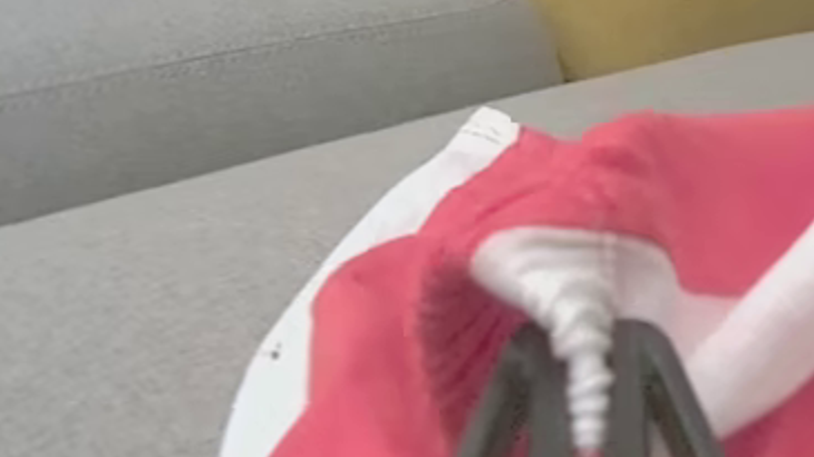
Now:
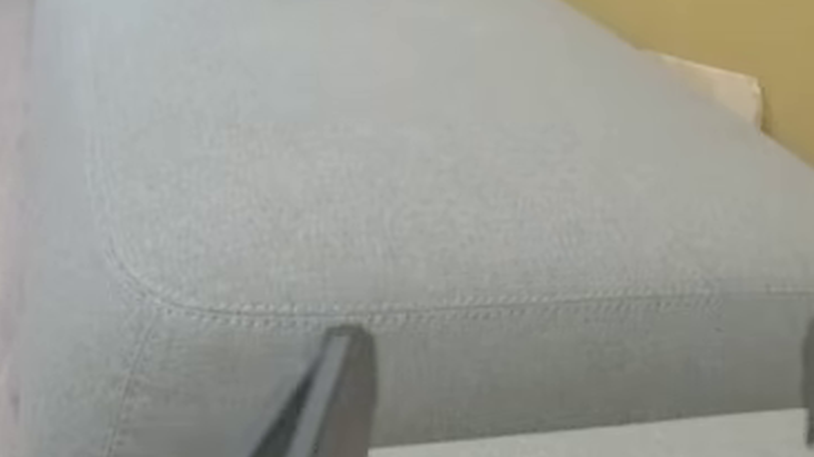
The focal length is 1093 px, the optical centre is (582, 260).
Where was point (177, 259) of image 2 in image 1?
out of view
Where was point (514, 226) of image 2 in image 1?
[31, 4]
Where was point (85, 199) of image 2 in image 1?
out of view
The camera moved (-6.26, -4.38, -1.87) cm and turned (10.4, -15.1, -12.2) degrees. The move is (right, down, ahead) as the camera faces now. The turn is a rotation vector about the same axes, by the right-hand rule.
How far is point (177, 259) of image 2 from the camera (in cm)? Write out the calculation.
Same point in image 1: out of view, so can't triangulate
Depth by eye ≈ 55.0 cm
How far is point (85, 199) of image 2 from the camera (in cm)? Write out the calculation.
Same point in image 1: out of view, so can't triangulate
Depth by eye ≈ 61.9 cm
